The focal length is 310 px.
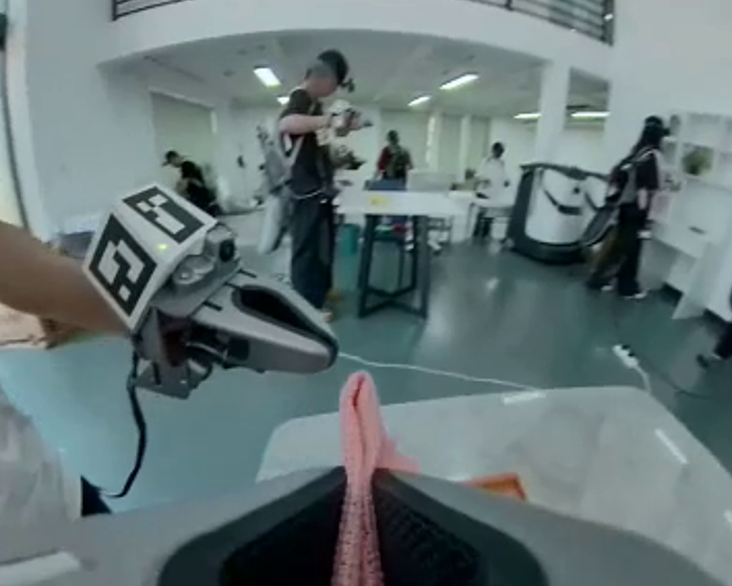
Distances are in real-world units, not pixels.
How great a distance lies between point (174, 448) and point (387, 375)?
3.547 ft

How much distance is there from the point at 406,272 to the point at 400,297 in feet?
1.21

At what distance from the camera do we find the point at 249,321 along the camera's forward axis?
221 millimetres

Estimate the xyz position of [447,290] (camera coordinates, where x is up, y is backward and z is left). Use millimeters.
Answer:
(21, -2551, -676)

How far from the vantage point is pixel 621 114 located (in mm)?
2950

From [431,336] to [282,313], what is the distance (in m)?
1.77

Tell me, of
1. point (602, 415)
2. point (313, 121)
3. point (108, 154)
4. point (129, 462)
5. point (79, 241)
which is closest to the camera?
point (602, 415)

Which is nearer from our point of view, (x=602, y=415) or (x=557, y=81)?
(x=602, y=415)

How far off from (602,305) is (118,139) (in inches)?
206.91

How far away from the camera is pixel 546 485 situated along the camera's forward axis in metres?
0.31

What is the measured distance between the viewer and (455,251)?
3.46m

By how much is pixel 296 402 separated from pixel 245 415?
251 millimetres

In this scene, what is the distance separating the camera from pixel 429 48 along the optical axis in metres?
3.51

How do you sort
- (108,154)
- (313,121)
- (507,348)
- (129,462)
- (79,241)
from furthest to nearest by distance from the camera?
1. (108,154)
2. (79,241)
3. (507,348)
4. (313,121)
5. (129,462)

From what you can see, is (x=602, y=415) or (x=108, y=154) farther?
(x=108, y=154)

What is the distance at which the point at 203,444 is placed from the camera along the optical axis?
1.18 m

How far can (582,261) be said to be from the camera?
3288 millimetres

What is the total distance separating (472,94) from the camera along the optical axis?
490.6 centimetres

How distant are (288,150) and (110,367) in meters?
1.69

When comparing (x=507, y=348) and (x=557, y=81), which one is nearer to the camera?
(x=507, y=348)

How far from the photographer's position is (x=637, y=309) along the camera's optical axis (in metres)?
2.29

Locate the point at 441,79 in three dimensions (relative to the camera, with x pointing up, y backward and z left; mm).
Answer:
(3560, -4645, -1250)

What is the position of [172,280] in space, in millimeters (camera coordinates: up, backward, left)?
(10, -205, 139)
